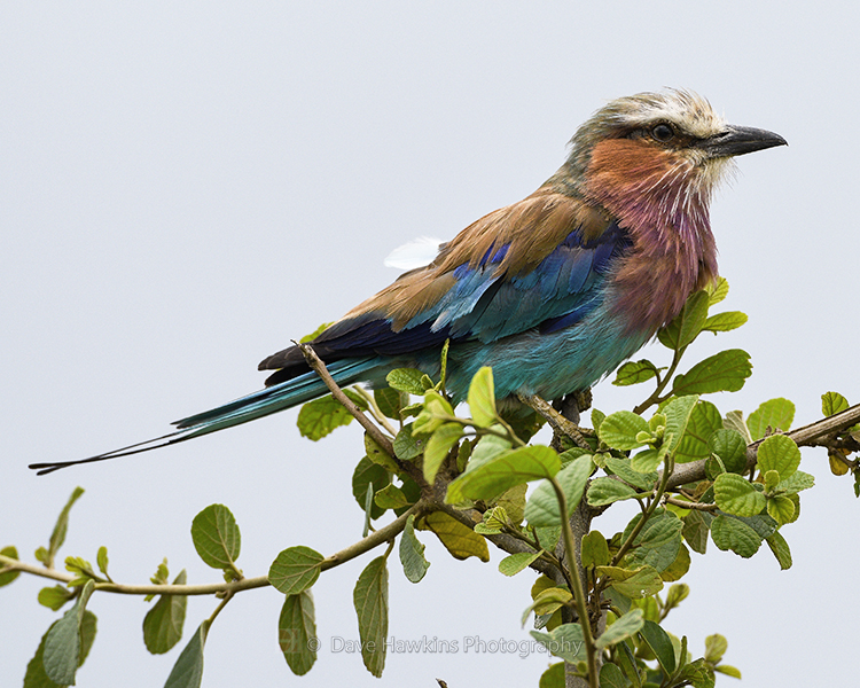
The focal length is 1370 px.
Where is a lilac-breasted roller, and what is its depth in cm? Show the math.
Position in the image: (536, 274)
Opposite edges: (43, 469), (782, 142)
Apparent size = √((782 − 43)² + (469 − 142)²) = 808 px
Real size ≈ 34.0 cm
Depth = focal length × real size / apparent size = 1370 × 34.0 / 808 = 57.6 cm
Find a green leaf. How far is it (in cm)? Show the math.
Position in the image: (373, 614)
Opposite edges: (373, 560), (373, 674)
Apparent size = 674 − 560 = 114 px
Real size ≈ 4.1 cm
Depth = focal length × real size / apparent size = 1370 × 4.1 / 114 = 49.3 cm
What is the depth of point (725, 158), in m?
0.608
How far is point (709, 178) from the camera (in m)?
0.609
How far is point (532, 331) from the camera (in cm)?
57.3
